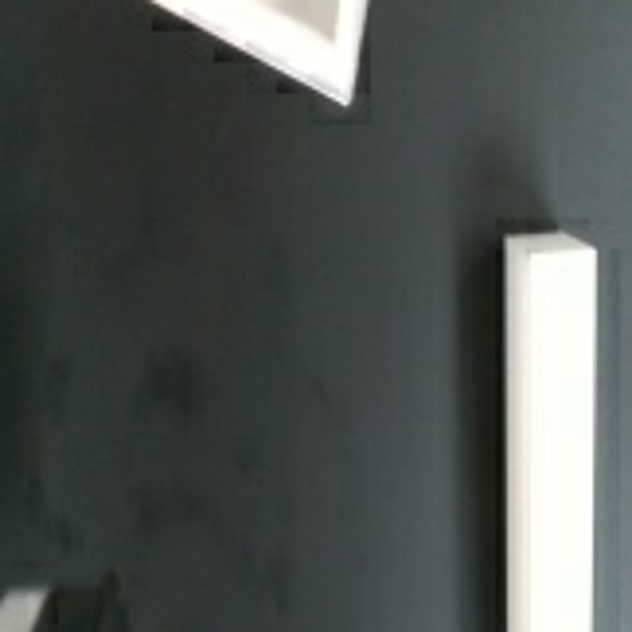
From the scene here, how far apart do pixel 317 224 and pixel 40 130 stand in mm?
100

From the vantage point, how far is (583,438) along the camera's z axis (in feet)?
0.648

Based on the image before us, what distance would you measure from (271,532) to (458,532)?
0.071 metres

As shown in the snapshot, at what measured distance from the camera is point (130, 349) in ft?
0.756

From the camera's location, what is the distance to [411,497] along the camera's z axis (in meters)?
0.232

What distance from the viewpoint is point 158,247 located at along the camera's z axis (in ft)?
0.743

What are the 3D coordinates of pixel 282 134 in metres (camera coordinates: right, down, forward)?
(-0.012, -0.037, 0.220)

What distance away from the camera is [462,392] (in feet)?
0.745

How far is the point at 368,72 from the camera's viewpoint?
0.217m

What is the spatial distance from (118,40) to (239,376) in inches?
3.11

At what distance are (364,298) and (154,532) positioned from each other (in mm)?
94

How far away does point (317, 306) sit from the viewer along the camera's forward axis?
0.226m

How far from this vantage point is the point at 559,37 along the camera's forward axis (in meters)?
0.213

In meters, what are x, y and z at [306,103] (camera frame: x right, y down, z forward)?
(-0.003, -0.043, 0.219)

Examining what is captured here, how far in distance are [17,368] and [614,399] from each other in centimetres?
22.0

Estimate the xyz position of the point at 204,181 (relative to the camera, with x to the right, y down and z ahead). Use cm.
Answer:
(-4.0, -2.7, 22.3)

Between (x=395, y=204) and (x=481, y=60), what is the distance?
0.041 meters

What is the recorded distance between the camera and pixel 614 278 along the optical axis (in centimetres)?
22.0
